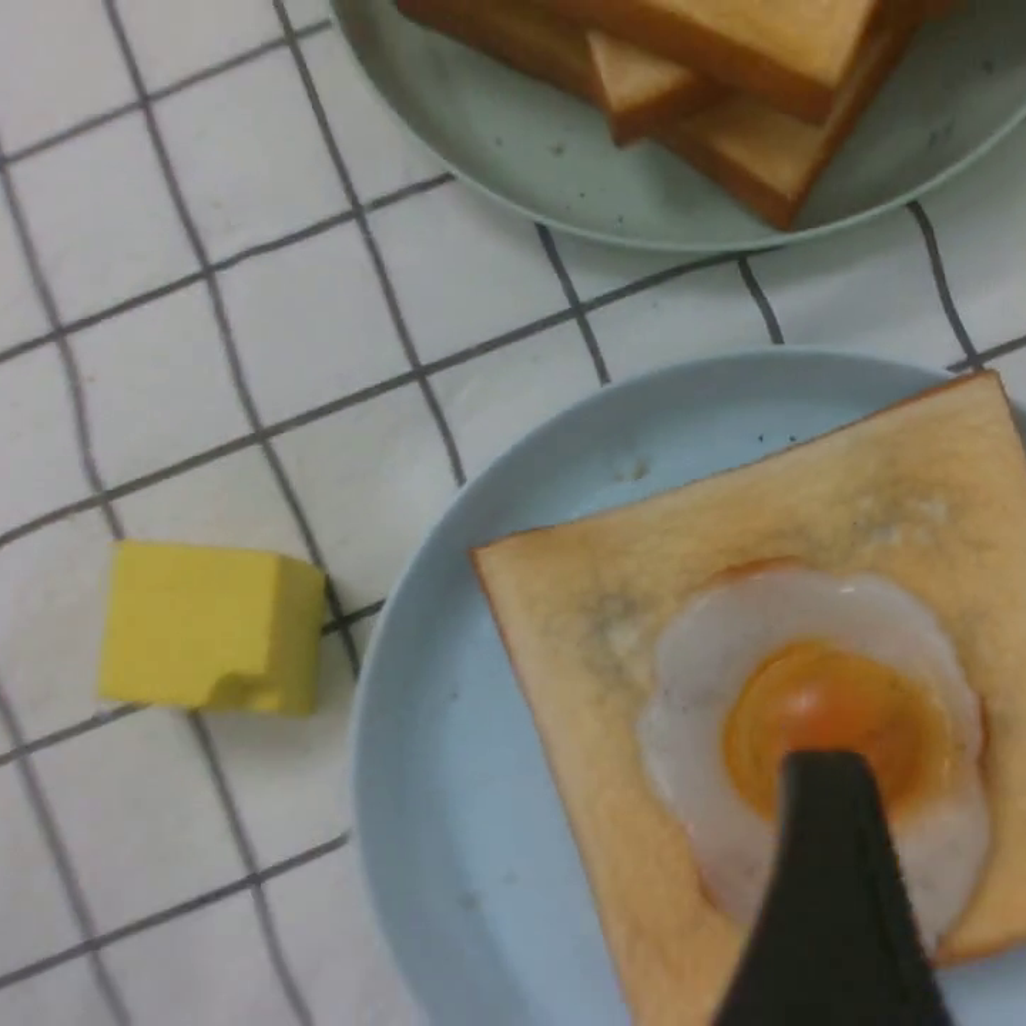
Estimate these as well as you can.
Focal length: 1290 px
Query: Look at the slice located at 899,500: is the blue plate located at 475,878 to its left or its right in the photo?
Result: left
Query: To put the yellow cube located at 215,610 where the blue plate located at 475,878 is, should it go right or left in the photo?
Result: right
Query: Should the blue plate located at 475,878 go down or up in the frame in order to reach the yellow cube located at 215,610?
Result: up
